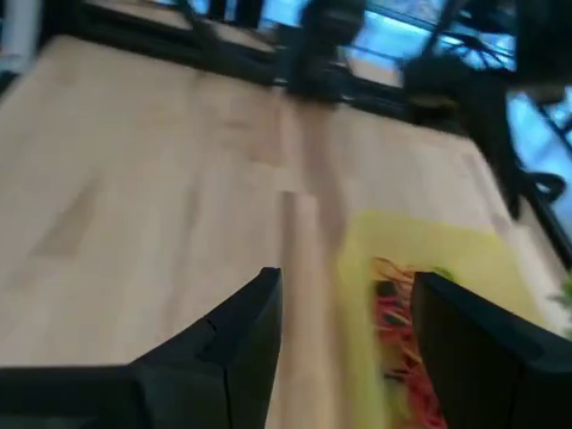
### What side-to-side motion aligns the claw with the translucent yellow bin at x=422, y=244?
right: 10.8 centimetres

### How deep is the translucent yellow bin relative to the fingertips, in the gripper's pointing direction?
29.5 centimetres

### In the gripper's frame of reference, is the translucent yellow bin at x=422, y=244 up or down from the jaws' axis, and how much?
down: 12.6 centimetres

